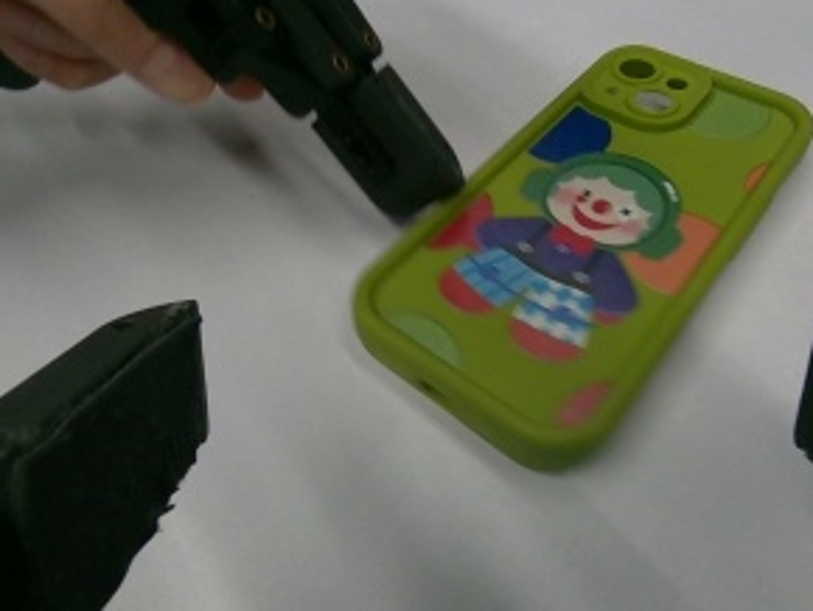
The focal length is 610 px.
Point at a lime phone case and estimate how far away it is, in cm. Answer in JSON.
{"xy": [525, 304], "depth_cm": 15.8}
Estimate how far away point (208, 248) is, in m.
0.194
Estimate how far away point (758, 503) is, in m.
0.131
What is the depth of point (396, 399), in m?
0.155
